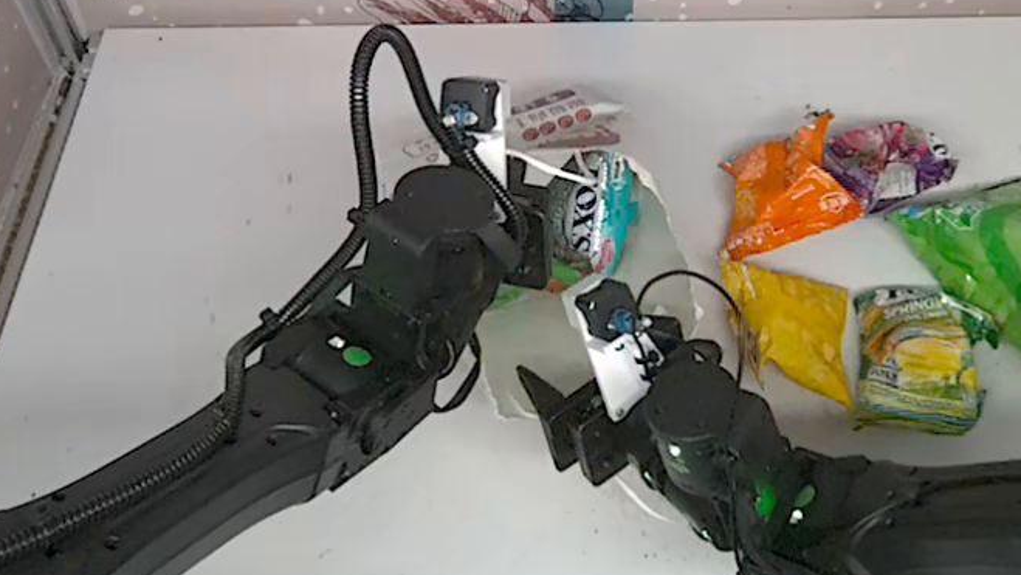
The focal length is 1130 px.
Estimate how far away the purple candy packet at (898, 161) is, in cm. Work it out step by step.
Opposite edges: (837, 161), (958, 161)
Real span: about 10.7 cm
Span in pixels = 958 - 837 = 121 px
Distance from the camera = focal length * real span / span in pixels = 1130 * 10.7 / 121 = 99.9 cm
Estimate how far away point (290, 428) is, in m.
0.555
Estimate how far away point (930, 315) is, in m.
0.931
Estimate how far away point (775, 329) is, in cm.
92.0
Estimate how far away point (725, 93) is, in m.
1.179
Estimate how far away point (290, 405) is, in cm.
57.0
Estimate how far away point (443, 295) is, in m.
0.627
